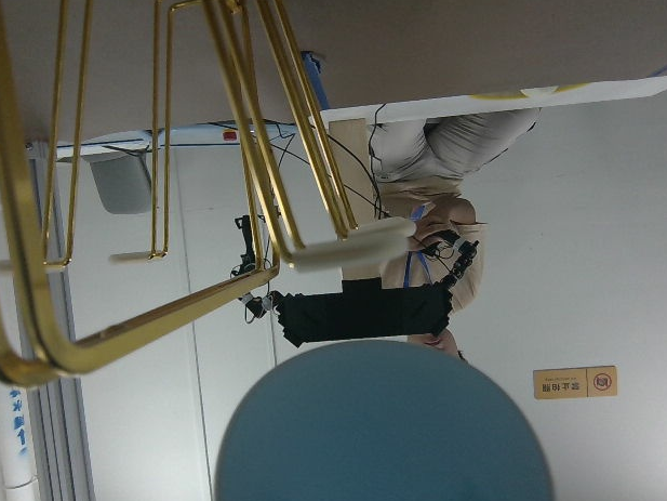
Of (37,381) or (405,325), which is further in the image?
(405,325)

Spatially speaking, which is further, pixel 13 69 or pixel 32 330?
pixel 13 69

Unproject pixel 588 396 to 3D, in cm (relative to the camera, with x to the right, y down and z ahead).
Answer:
(126.1, 72.2, 247.3)

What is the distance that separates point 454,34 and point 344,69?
112mm

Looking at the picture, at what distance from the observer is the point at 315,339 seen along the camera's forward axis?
126.6 centimetres

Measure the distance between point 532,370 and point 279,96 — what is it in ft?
7.648

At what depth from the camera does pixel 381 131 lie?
1423mm

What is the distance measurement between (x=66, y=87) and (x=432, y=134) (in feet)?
4.296

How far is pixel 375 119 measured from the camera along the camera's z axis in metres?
1.250

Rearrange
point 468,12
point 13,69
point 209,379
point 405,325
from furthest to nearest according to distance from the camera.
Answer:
point 209,379 > point 405,325 > point 13,69 > point 468,12

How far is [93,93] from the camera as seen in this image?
1.561ft

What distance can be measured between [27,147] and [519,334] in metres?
2.331

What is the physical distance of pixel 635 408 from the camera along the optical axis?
8.069 ft

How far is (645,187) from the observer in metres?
2.403

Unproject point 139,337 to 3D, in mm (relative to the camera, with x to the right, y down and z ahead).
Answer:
(-48, 21, 125)

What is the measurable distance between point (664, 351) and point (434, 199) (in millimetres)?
1636

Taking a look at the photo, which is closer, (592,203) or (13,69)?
(13,69)

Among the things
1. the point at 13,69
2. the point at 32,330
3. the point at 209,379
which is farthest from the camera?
the point at 209,379

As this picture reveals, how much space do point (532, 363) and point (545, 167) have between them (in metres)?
0.966

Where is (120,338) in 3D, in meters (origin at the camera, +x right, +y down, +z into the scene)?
(-0.049, 0.020, 0.116)

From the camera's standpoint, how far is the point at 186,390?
8.741 ft

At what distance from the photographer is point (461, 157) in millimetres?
1573

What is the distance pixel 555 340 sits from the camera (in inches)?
97.37
